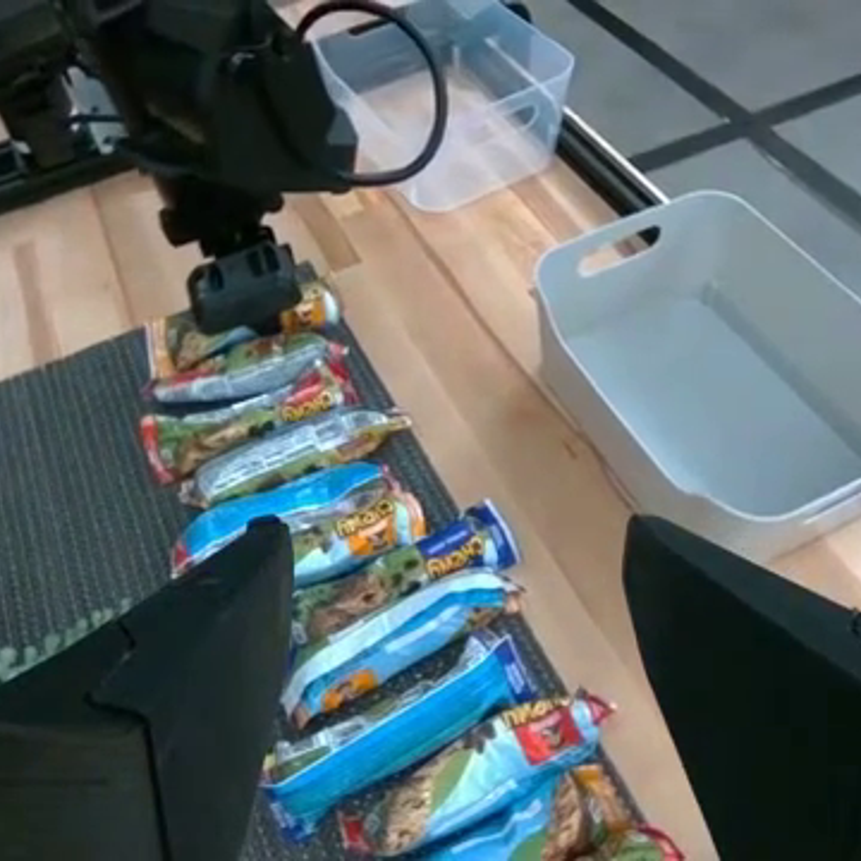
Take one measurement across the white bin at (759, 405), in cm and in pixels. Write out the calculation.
Physical size ≈ 16.1 cm
Edges: (626, 489), (818, 265)
Size in the image = √((818 − 626)² + (489 − 265)²) = 295 px
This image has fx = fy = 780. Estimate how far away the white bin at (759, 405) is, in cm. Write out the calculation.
Distance = focal length × physical size / size in the image = 780 × 16.1 / 295 = 42.6 cm
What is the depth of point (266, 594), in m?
0.087
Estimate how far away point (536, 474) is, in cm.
44.9
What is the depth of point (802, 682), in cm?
6.9
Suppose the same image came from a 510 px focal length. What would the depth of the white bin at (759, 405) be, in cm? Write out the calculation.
Distance = focal length × physical size / size in the image = 510 × 16.1 / 295 = 27.8 cm
